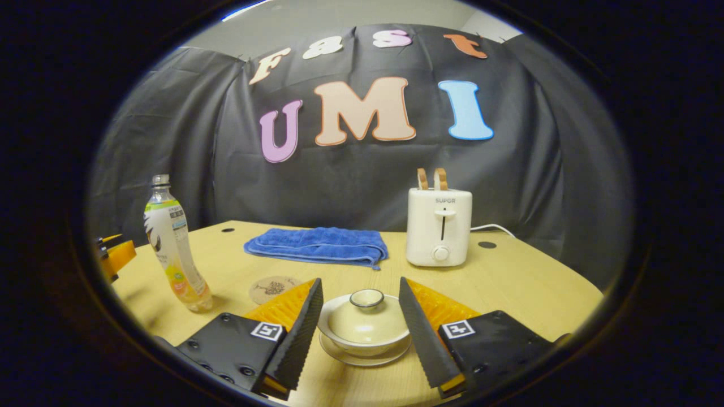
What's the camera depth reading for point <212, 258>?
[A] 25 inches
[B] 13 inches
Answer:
[B] 13 inches
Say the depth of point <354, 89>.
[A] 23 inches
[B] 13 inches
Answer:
[A] 23 inches
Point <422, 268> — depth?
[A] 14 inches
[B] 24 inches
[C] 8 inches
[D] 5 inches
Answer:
[A] 14 inches
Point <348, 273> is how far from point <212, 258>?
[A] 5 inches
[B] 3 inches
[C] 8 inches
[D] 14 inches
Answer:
[D] 14 inches
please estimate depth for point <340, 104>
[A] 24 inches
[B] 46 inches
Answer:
[A] 24 inches
